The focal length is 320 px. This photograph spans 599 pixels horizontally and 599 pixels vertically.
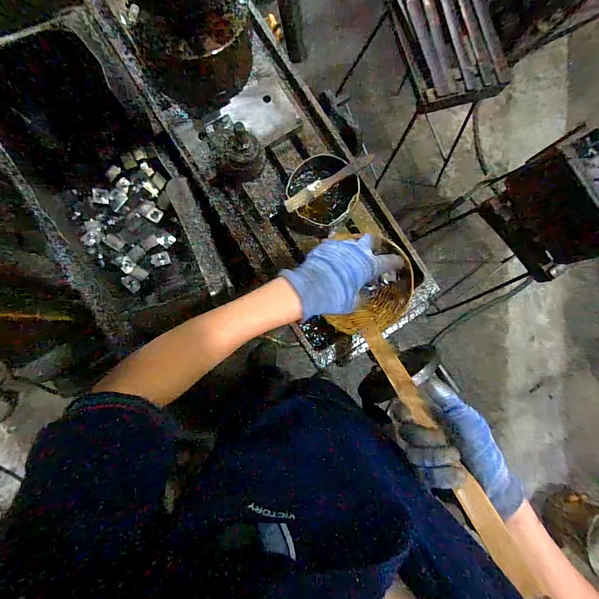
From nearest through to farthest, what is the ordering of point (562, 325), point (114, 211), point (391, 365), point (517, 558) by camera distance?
point (517, 558), point (391, 365), point (114, 211), point (562, 325)

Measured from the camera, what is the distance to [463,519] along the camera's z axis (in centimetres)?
28.8

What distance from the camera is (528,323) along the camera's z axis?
1.564 metres

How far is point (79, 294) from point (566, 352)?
1762mm

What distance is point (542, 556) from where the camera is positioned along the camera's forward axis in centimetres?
29.8

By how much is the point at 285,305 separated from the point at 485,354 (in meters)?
1.415

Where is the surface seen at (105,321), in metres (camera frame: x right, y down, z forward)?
(-0.315, 0.035, 0.524)

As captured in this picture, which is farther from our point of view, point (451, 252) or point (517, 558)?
point (451, 252)

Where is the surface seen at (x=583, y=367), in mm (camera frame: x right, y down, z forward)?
(1175, 282, 1335)

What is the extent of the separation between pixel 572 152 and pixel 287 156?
56.3 cm

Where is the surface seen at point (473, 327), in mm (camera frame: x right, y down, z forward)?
(777, 127, 1446)

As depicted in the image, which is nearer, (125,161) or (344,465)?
(344,465)

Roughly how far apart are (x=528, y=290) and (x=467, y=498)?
1495 mm

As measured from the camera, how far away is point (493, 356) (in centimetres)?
144.0

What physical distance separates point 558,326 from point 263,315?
5.190 feet

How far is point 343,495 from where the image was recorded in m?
0.318

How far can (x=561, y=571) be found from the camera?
0.297 m

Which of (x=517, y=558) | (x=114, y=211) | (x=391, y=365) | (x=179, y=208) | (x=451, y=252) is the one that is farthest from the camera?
(x=451, y=252)

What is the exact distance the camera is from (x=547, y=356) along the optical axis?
1.445m

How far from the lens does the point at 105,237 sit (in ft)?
1.933

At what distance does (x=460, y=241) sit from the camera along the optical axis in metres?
1.187

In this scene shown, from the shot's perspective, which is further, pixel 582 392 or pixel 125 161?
pixel 582 392

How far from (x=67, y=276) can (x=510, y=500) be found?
1.940 feet
